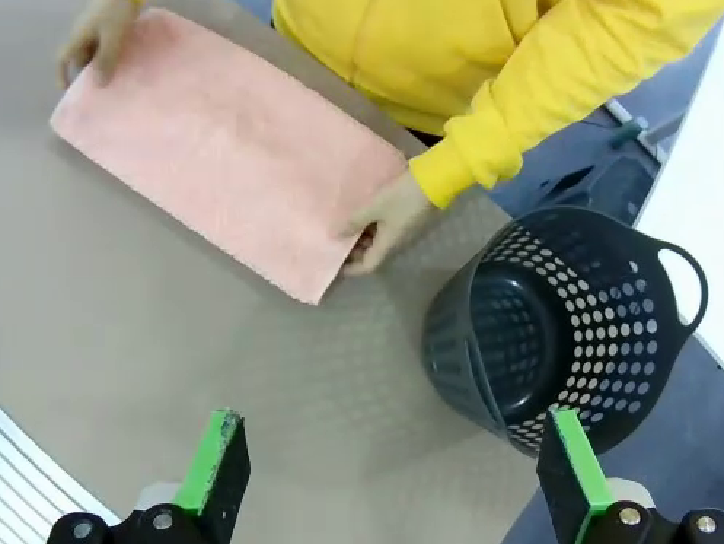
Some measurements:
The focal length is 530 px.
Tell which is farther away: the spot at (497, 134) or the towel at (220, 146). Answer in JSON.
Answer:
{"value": "towel at (220, 146)"}
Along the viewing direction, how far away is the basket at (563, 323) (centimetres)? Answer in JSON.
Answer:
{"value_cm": 64.0}
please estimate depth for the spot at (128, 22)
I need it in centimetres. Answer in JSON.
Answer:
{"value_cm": 52.7}
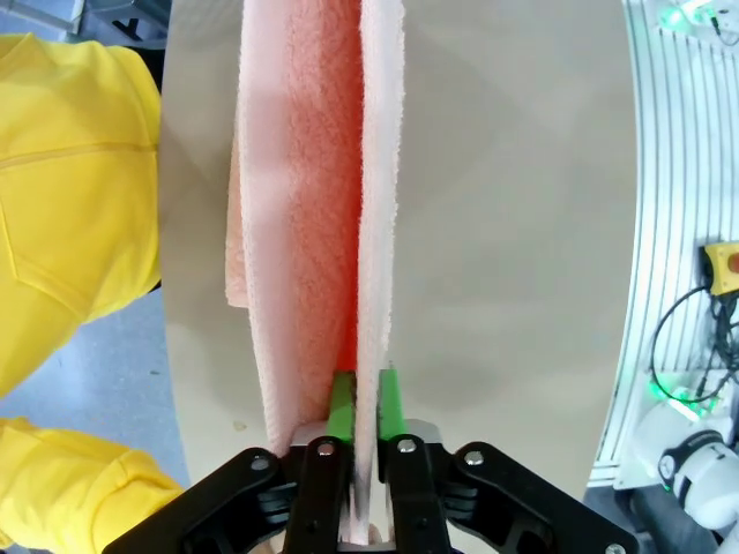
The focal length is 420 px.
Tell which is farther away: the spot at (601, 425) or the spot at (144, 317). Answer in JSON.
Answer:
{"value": "spot at (144, 317)"}
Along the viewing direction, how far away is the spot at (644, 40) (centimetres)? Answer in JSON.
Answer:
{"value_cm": 49.6}
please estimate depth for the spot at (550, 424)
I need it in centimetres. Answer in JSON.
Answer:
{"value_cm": 48.9}
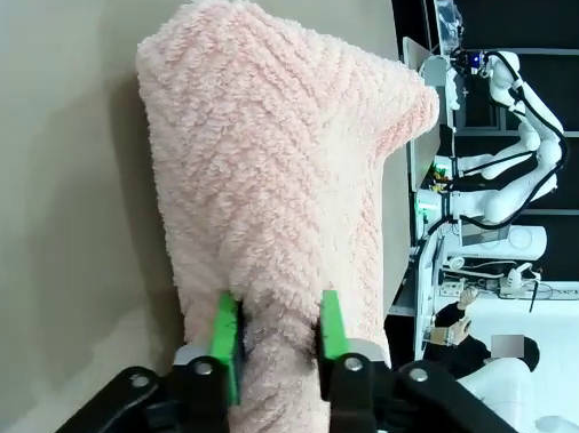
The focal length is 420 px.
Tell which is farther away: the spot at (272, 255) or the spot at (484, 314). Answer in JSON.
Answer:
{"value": "spot at (484, 314)"}
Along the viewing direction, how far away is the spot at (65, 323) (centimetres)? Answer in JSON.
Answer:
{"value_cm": 12.7}
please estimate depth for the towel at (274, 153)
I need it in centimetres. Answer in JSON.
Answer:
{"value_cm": 13.2}
